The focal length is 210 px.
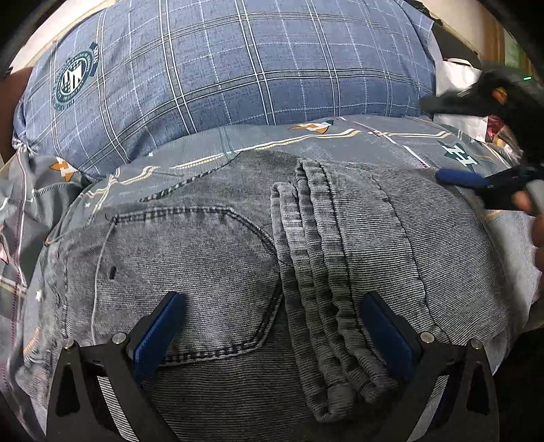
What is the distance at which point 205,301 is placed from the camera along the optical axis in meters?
0.11

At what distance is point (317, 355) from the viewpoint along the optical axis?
0.09 metres

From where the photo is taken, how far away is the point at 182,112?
0.32 m

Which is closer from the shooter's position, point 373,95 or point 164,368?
point 164,368

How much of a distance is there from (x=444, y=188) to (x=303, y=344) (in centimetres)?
18.7

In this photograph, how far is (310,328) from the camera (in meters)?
0.10

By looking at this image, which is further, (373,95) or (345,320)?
(373,95)

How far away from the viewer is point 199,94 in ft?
1.00

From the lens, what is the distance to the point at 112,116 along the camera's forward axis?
269 mm

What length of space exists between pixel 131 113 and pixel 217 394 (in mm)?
437

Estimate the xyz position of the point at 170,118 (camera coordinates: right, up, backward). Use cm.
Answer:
(-18.8, 21.5, -31.5)

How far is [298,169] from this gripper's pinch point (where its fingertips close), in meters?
0.09

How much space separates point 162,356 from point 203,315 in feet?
0.11

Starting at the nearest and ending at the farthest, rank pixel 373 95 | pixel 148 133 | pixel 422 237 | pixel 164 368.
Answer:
1. pixel 164 368
2. pixel 422 237
3. pixel 148 133
4. pixel 373 95

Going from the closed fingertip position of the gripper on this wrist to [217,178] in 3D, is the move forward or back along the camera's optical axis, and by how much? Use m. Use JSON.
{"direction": "forward", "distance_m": 0.050}

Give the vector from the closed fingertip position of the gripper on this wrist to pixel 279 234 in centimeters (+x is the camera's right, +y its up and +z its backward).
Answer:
(0.6, 3.4, -0.3)

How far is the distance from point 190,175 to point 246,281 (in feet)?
0.50

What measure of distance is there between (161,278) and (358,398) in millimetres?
122

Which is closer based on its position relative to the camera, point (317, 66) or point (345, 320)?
point (345, 320)

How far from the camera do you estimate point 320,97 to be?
35.8 centimetres

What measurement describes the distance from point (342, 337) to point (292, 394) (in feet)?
0.12

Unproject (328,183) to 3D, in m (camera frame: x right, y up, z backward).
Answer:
(0.041, 0.036, -0.140)

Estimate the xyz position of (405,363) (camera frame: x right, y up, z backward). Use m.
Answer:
(0.054, -0.051, -0.058)

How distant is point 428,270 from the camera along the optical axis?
0.11 metres

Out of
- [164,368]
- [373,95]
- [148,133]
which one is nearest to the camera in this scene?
[164,368]

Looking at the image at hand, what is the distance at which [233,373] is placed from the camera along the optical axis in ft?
0.28

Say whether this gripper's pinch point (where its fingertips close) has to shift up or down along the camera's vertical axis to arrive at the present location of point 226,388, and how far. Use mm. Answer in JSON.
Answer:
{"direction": "down", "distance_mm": 40}
